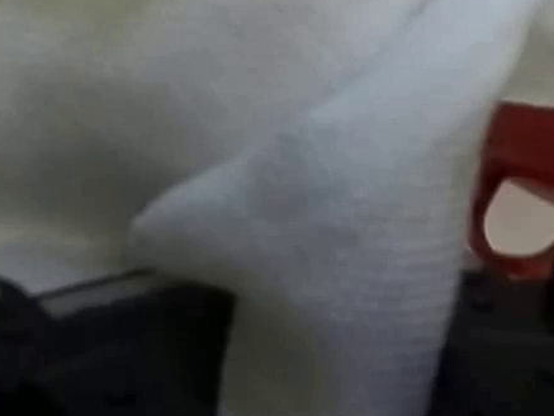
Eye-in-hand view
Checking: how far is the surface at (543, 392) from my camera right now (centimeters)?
10.5 centimeters.
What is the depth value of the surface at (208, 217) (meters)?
0.122 meters.
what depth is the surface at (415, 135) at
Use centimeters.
11.6 centimeters.
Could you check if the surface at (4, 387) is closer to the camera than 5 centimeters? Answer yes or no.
No.
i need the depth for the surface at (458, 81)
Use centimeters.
11.9 centimeters.
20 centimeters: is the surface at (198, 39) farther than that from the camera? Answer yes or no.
No.
